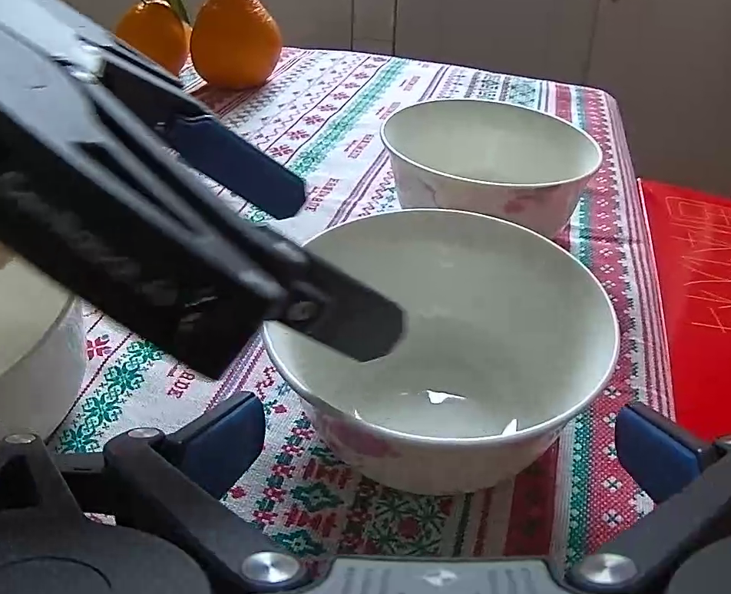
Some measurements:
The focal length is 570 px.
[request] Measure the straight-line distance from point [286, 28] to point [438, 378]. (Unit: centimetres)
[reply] 105.5
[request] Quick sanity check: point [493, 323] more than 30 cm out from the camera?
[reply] no
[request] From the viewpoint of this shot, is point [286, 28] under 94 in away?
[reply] yes
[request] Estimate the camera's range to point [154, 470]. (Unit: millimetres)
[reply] 85
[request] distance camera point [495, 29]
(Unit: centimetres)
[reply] 96.6
